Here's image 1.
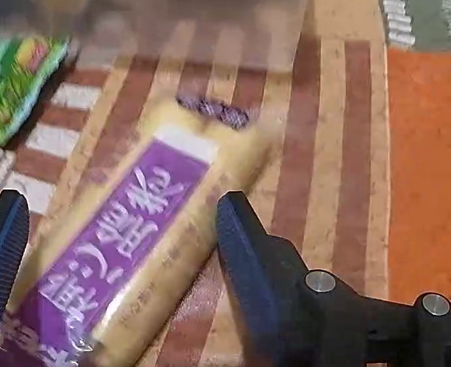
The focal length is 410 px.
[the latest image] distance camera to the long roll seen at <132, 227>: 11.7 centimeters
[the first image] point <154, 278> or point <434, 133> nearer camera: Point <154, 278>
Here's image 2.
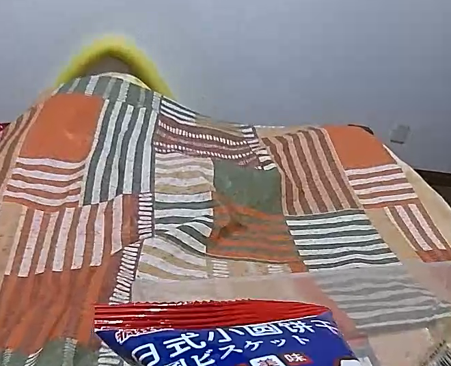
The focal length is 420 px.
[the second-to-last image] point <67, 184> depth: 14.3 centimeters
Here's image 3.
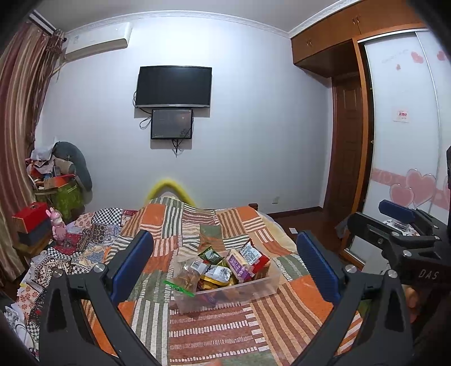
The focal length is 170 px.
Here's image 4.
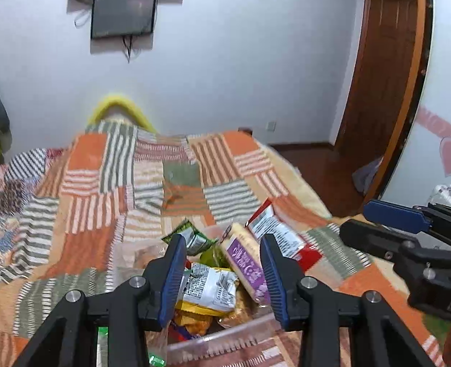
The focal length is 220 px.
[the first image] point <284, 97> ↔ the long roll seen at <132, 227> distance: 8.6 centimeters
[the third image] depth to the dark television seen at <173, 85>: 140.3 centimeters
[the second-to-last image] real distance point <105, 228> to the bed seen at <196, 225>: 64.9 centimeters
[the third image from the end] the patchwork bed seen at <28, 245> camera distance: 48.7 centimeters
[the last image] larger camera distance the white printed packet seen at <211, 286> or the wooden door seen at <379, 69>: The wooden door
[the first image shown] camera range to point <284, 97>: 16.8 centimeters
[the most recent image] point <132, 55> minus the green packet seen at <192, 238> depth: 89.7 centimeters
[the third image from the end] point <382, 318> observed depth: 34.2 centimeters
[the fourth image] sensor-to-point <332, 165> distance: 198.7 centimeters
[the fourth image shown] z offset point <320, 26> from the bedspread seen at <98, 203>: 97.3 centimeters
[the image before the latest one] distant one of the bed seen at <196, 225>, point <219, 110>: Point <219, 110>
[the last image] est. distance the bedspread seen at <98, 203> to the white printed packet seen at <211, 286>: 42.6 centimeters
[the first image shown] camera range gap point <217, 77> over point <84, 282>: 6.2 centimeters
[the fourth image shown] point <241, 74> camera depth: 152.9 centimeters
